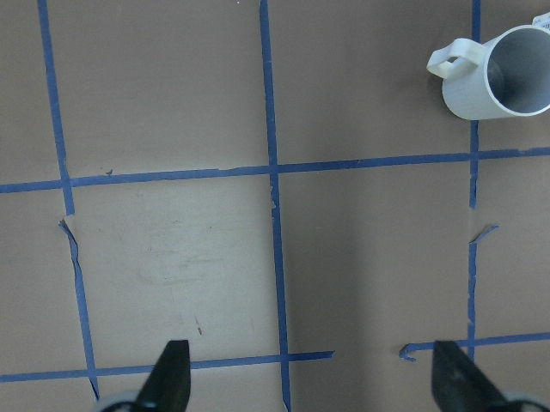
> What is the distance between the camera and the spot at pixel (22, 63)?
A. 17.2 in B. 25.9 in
A.
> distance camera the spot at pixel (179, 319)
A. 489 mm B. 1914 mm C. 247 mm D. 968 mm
A.
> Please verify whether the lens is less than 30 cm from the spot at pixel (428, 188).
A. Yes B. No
B.
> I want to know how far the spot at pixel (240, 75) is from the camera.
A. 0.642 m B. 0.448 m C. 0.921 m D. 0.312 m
B.
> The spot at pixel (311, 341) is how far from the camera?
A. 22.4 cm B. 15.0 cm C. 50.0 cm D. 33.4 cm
C.
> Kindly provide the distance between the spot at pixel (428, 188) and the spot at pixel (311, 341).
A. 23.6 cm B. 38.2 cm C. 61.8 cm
A.
